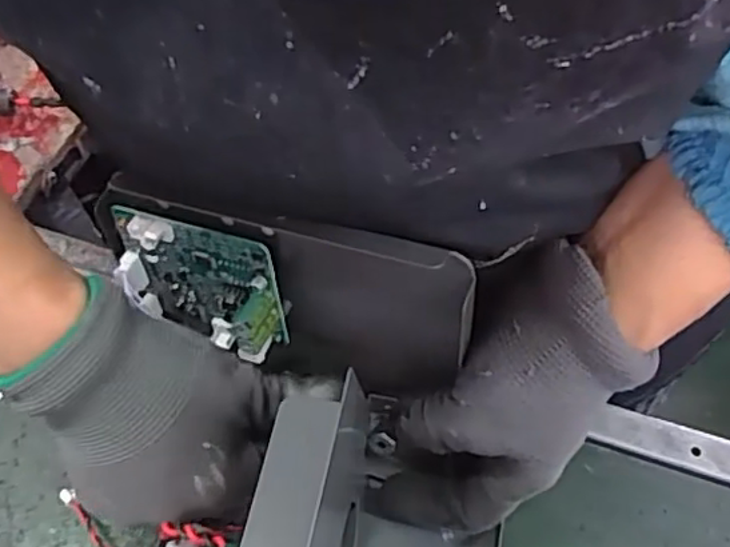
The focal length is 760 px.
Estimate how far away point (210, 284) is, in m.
0.303
